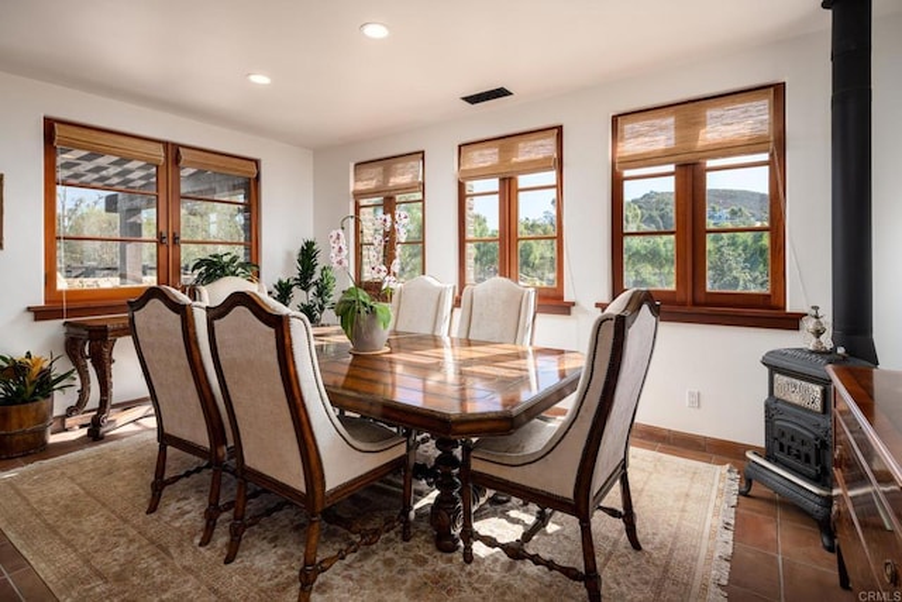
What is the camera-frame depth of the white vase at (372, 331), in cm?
255.7
